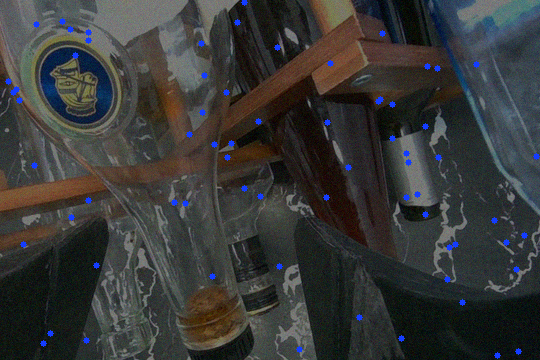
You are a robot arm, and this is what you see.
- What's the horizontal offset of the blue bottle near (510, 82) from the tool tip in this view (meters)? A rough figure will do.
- It comes to 0.11 m right.
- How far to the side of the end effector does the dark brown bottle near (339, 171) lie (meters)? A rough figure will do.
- For the dark brown bottle near (339, 171): 0.07 m right.
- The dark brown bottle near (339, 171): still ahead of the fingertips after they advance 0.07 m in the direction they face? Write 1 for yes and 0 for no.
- 0
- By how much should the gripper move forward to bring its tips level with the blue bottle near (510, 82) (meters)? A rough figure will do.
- Roughly 0.02 m ahead of the tips.
